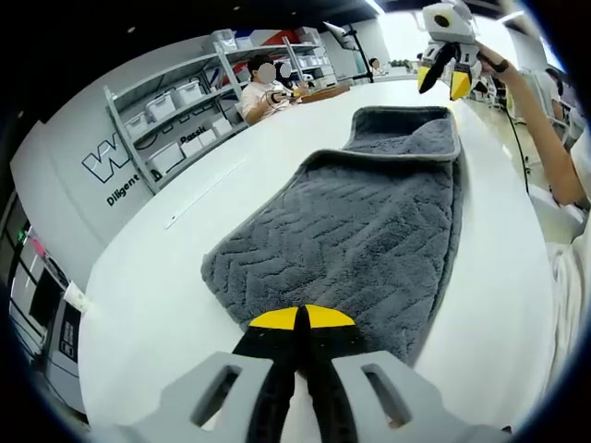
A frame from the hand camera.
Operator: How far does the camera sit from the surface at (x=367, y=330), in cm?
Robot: That's 9.1 cm.
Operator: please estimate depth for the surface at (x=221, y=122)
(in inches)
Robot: Around 89.7 in.
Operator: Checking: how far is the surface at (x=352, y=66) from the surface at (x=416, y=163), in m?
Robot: I'd say 5.114 m.
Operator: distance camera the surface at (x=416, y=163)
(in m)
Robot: Somewhere near 0.144 m.
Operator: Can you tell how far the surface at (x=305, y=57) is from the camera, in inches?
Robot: 118.1 in, roughly.
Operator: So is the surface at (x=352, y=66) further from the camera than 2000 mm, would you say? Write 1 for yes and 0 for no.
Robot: 1
